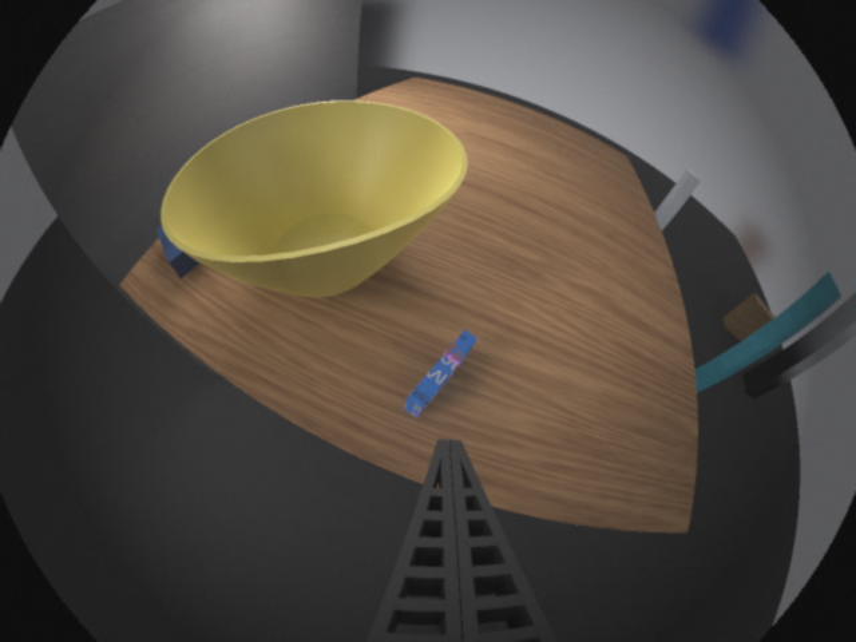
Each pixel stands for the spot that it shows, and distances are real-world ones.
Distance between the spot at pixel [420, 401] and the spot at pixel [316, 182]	10.3 inches
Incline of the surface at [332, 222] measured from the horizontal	0°
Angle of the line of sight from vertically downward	31°
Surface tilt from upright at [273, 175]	29°
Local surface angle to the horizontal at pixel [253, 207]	60°
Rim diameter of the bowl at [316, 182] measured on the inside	9.2 inches
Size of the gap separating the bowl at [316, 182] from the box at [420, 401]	2.9 inches
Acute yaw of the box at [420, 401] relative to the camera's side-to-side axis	52°
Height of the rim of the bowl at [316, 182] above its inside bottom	4.6 inches
